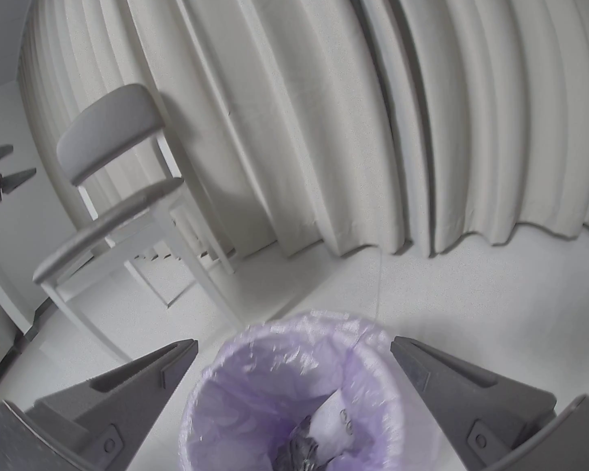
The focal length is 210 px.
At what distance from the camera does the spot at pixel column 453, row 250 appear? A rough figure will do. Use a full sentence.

The camera sees the spot at pixel column 453, row 250 at a depth of 0.53m.

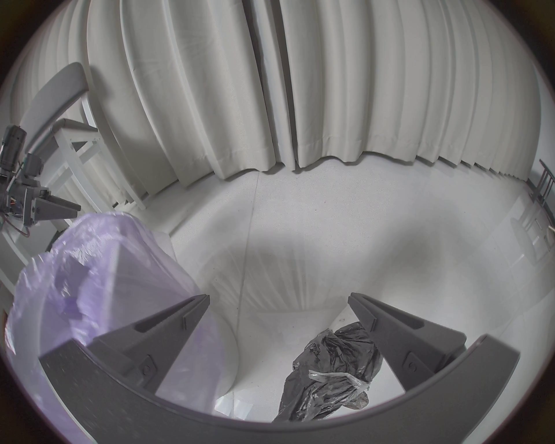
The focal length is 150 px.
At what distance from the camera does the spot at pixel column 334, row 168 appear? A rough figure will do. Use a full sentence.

The camera sees the spot at pixel column 334, row 168 at a depth of 0.53m.

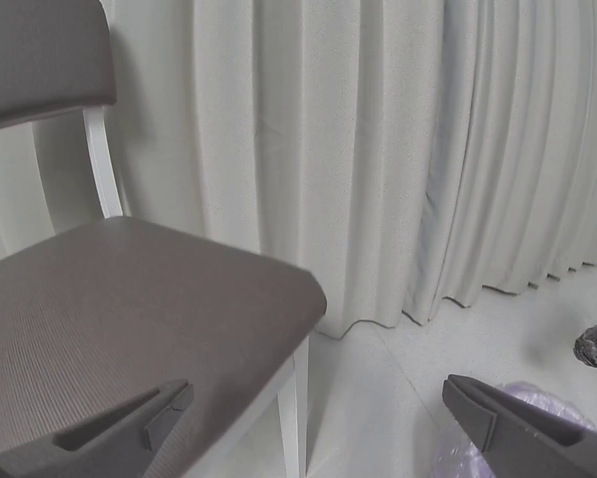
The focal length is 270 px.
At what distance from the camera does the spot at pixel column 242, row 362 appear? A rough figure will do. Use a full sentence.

The camera sees the spot at pixel column 242, row 362 at a depth of 0.14m.

